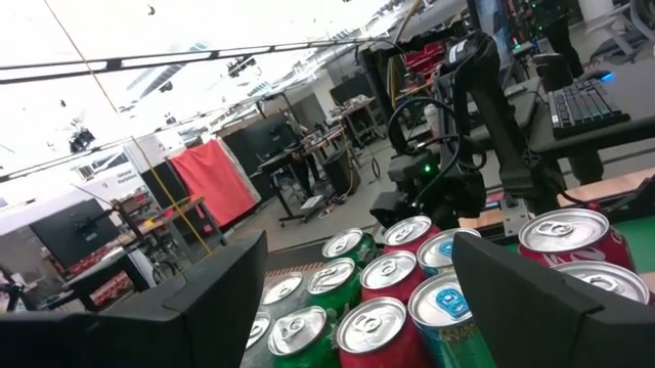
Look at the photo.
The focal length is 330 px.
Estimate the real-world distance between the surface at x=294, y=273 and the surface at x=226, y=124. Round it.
Estimated: 524 cm.
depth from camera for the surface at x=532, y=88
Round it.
About 122 cm from the camera.
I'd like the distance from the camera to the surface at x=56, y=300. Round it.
269 cm.
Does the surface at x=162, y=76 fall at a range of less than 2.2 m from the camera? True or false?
false
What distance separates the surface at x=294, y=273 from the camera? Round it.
About 39 cm from the camera.
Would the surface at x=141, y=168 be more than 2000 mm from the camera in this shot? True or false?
true
